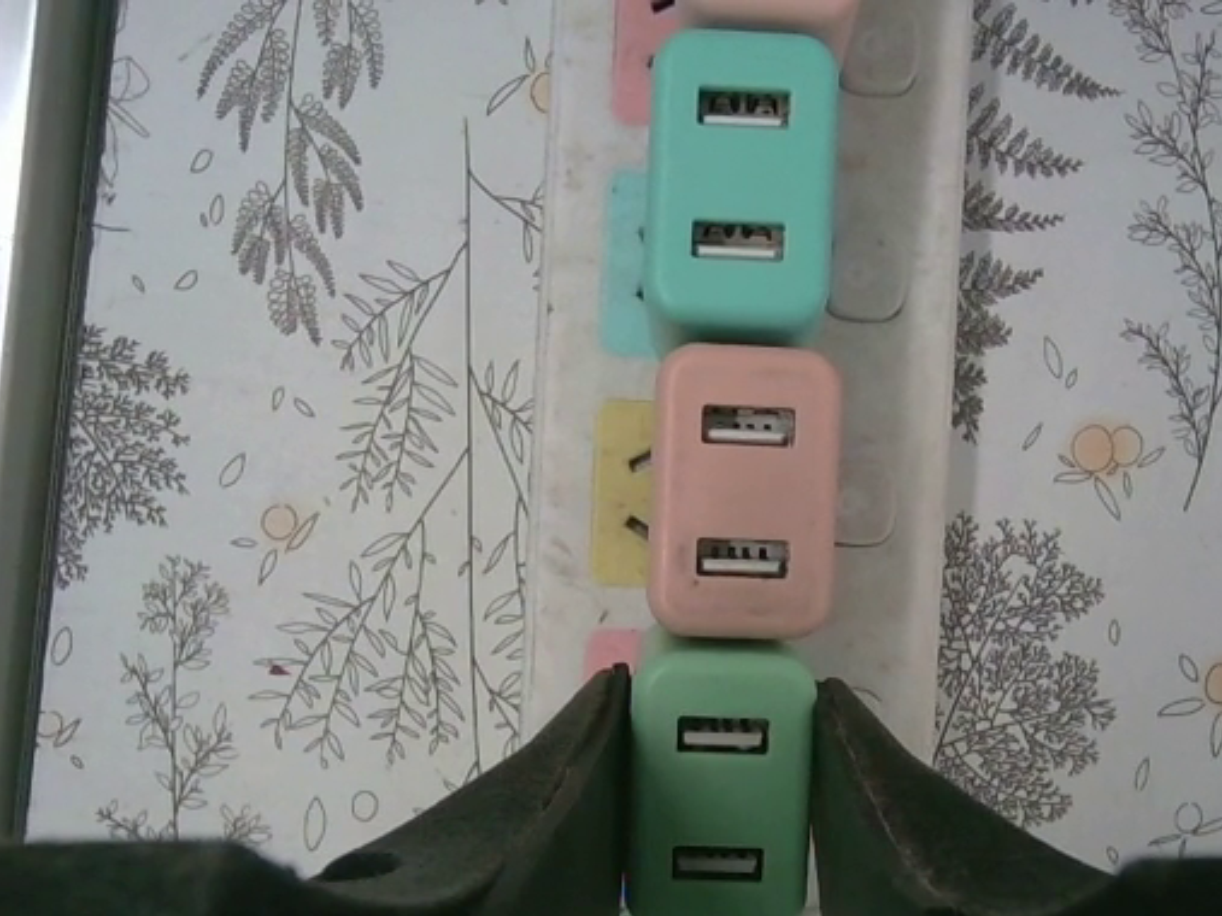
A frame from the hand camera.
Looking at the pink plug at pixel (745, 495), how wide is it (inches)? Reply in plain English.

A grasp on the pink plug at pixel (745, 495) requires a jaw opening of about 1.0 in.

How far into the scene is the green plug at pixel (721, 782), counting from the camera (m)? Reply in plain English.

The range from the camera to the green plug at pixel (721, 782) is 0.127 m.

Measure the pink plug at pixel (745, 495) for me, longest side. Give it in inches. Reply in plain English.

The physical length of the pink plug at pixel (745, 495) comes to roughly 1.5 in.

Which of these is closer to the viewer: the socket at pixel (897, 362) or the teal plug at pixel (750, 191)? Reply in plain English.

Comparing how far the socket at pixel (897, 362) and the teal plug at pixel (750, 191) are from the camera, the nearer is the teal plug.

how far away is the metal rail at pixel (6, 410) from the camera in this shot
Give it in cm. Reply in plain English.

The metal rail at pixel (6, 410) is at a depth of 19.5 cm.

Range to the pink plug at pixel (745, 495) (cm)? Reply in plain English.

Along the camera's viewing axis, the pink plug at pixel (745, 495) is 12.8 cm out.

